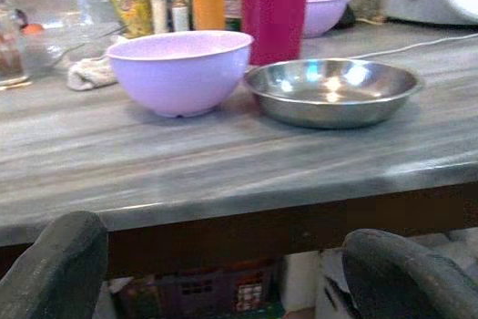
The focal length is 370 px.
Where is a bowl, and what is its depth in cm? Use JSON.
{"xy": [178, 69], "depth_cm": 30.9}
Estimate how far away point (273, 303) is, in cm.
102.9
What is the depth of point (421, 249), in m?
0.08
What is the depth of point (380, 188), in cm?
25.4
